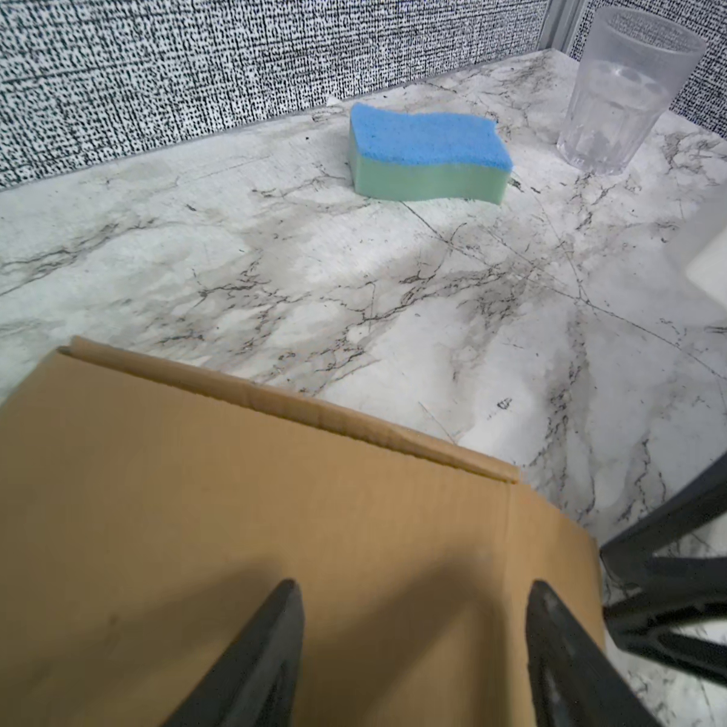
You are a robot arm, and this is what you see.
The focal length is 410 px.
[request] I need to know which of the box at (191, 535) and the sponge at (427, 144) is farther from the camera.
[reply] It would be the sponge.
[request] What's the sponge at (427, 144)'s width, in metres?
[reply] Looks like 0.064 metres.
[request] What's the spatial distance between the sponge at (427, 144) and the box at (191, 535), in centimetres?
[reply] roughly 26.2 centimetres
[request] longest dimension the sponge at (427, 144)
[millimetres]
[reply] I make the sponge at (427, 144) about 113 millimetres.
